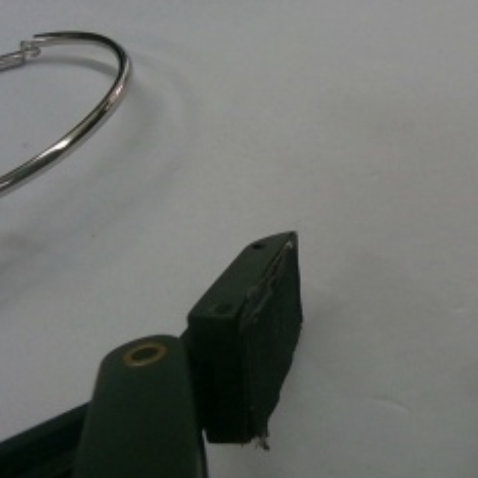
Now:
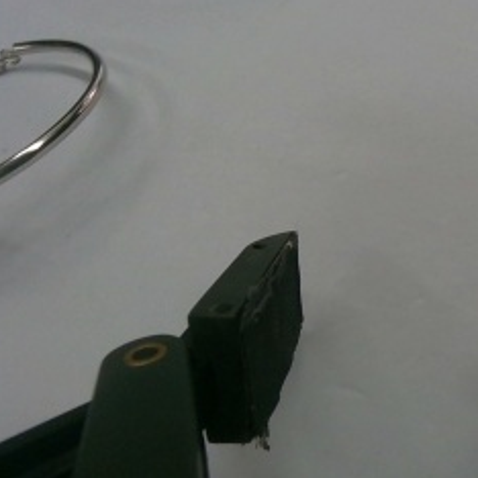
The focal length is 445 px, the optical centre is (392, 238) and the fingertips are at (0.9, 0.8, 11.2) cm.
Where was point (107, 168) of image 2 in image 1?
[132, 167]
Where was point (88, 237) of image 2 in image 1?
[114, 239]
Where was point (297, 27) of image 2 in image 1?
[319, 22]
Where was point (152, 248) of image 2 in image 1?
[177, 249]
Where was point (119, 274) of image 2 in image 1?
[143, 276]
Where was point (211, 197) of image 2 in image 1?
[236, 197]
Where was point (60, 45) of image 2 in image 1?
[82, 38]
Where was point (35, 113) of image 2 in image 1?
[57, 108]
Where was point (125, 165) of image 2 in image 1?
[150, 164]
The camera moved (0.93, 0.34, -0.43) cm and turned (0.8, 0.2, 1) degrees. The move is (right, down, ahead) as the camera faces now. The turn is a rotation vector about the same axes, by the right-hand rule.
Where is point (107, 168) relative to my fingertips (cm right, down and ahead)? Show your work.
Match in image 1: (132, 167)
Lens distortion: small
Corrected for the turn = (132, 167) rotated by (-0.8, -0.2, -1) degrees = (129, 178)
Shift in x = 129 - 107 = 22 px
Pixels from centre = 129 - 392 = -263 px
Depth = (focal length * move right - pixels from centre * move ahead) / shift = (445 * 0.93 - (-263) * (-0.43)) / 22 = (413.85 - 113.09) / 22 = 300.76 / 22 = 13.7 cm
Right of the camera = (x - centre x) * depth / focal length = (107 - 392) * 13.7 / 445 = -8.8 cm
Down from the camera = (y - centre y) * depth / focal length = (168 - 238) * 13.7 / 445 = -2.2 cm
From the fingertips = (right, down, depth) - fingertips = (-8.8, -2.2, 13.7) - (0.9, 0.8, 11.2) = (-9.7, -3.0, 2.5) cm
Between the fingers? no
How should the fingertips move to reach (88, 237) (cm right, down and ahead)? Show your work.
Match in image 1: (114, 239)
Lens distortion: small
Corrected for the turn = (114, 239) rotated by (-0.8, -0.2, -1) degrees = (112, 250)
Shift in x = 112 - 88 = 24 px
Pixels from centre = 112 - 392 = -280 px
Depth = (focal length * move right - pixels from centre * move ahead) / shift = (445 * 0.93 - (-280) * (-0.43)) / 24 = (413.85 - 120.4) / 24 = 293.45 / 24 = 12.2 cm
Right of the camera = (x - centre x) * depth / focal length = (88 - 392) * 12.2 / 445 = -8.3 cm
Down from the camera = (y - centre y) * depth / focal length = (237 - 238) * 12.2 / 445 = 0.0 cm
From the fingertips = (right, down, depth) - fingertips = (-8.3, 0.0, 12.2) - (0.9, 0.8, 11.2) = (-9.2, -0.8, 1.0) cm
Between the fingers? no
